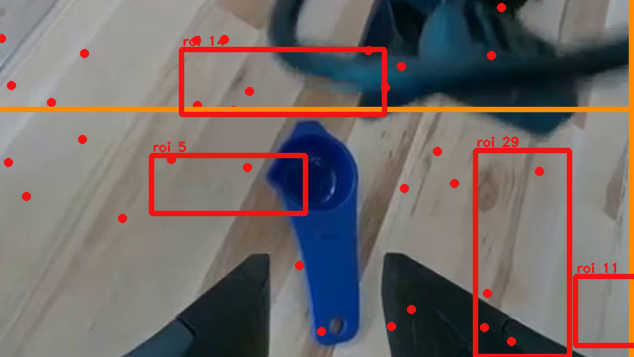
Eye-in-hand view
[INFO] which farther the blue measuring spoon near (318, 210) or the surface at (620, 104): the surface at (620, 104)
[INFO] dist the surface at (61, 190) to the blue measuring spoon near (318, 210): 15.0 centimeters
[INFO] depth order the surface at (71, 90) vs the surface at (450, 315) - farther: the surface at (71, 90)
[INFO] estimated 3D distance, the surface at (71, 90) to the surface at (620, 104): 44.3 centimeters
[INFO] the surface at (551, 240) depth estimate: 38.3 centimeters
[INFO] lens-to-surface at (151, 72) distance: 32.4 centimeters
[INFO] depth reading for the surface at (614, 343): 37.0 centimeters
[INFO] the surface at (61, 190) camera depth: 28.2 centimeters
